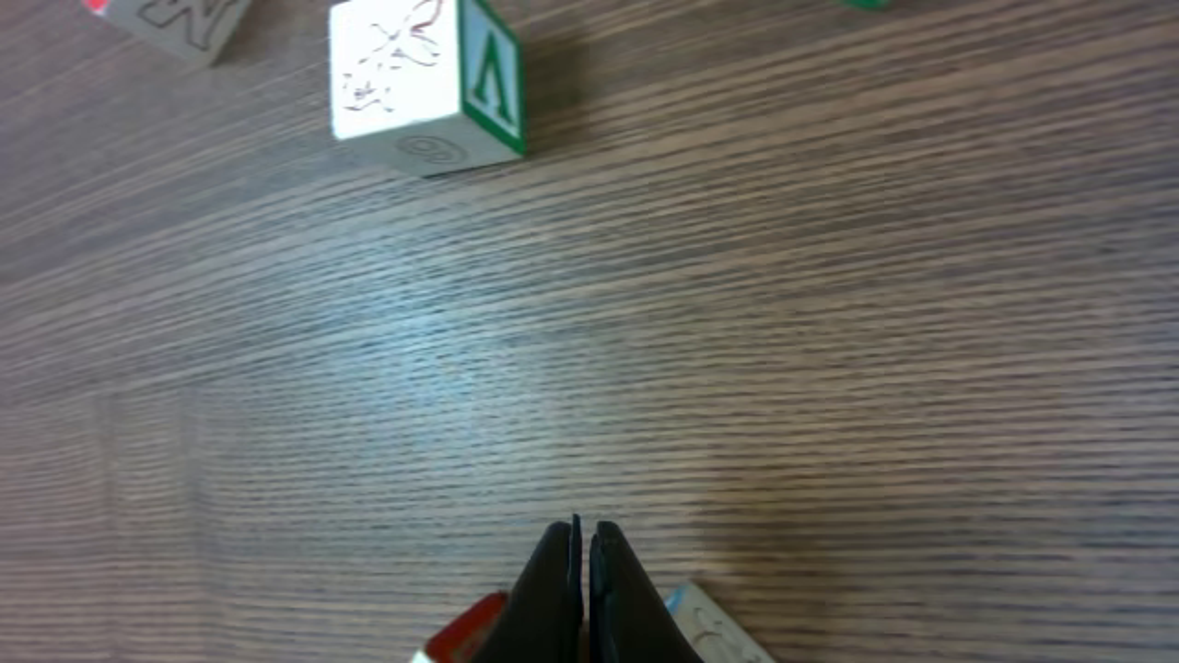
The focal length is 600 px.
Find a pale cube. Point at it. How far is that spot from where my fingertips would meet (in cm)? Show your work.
Where the fingertips would meet: at (582, 549), depth: about 9.5 cm
Pale cube: at (428, 81), depth: about 11.5 cm
Ahead = object depth - fingertip depth = 11.5 - 9.5 = 2.0 cm
Right of the fingertips: about -3.0 cm
Down from the fingertips: about -8.3 cm
Total distance = sqrt(ahead^2 + right^2 + down^2) = sqrt(2.0^2 + (-3.0)^2 + (-8.3)^2) = 9.0 cm
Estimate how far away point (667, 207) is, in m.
0.129
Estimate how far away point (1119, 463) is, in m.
0.102
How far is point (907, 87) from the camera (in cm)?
11.5
